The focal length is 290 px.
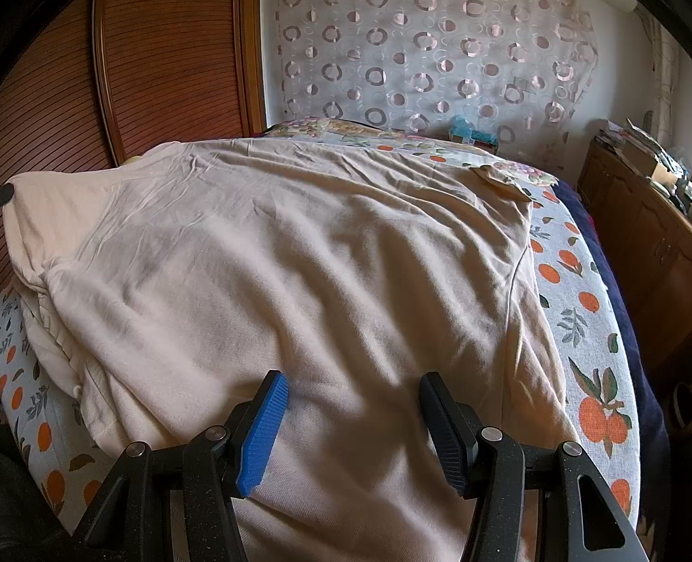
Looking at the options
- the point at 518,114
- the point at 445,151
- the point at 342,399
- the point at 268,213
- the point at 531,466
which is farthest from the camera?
the point at 518,114

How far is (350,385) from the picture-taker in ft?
0.345

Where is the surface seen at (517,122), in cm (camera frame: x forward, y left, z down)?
(141.8, -109.3, -105.4)

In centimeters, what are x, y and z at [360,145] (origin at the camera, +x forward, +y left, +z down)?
(108.1, -5.8, -55.4)

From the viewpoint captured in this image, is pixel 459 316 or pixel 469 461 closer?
pixel 469 461

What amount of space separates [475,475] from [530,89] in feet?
6.763

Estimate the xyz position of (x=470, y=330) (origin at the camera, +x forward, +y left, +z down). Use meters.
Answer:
(0.113, -0.053, 0.020)

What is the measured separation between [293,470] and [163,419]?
55 millimetres

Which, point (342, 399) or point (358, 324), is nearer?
point (342, 399)

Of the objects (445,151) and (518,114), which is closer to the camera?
(445,151)

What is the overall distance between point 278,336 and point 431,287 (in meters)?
0.073

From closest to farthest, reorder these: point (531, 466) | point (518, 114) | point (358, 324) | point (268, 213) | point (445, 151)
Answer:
point (531, 466) < point (358, 324) < point (268, 213) < point (445, 151) < point (518, 114)

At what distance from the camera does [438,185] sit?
22.4cm

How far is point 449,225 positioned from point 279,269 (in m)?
0.105

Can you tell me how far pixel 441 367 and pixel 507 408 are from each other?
0.108 ft

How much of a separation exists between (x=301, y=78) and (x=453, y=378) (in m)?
2.220

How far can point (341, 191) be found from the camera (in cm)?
21.8

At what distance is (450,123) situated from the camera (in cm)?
161.9

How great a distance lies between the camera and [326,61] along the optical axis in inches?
61.37

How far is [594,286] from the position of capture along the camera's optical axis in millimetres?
165

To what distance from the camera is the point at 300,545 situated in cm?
6.3

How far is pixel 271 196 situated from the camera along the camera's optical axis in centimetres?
21.9

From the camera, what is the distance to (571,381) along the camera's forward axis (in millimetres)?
116
